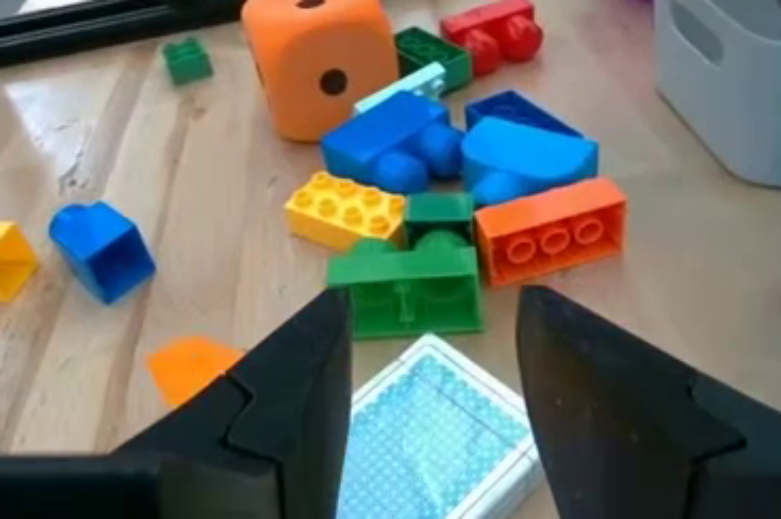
Prompt: To stop the green brick at (411, 288) from being pushed sideways into the blue brick at (98, 241), which side of the green brick at (411, 288) should a stopper go on, right or left, as the camera sees it?
a) right b) left
Response: b

Prompt: From the camera's spot, on which side of the green brick at (411, 288) should I tell someone to look for the blue brick at (98, 241), left or right?
a) right b) left
Response: b

